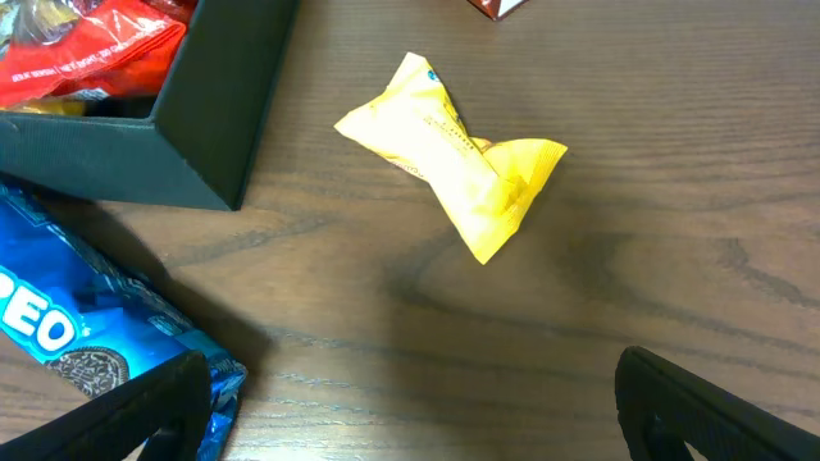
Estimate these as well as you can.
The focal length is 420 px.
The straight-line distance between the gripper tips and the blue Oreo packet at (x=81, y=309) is 15.1 cm.
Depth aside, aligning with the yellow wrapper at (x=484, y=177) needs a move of 3.4 cm right and 1.5 cm up.
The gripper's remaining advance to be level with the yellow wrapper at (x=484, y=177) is 10.7 cm.
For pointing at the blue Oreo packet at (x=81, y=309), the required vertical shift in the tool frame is down.
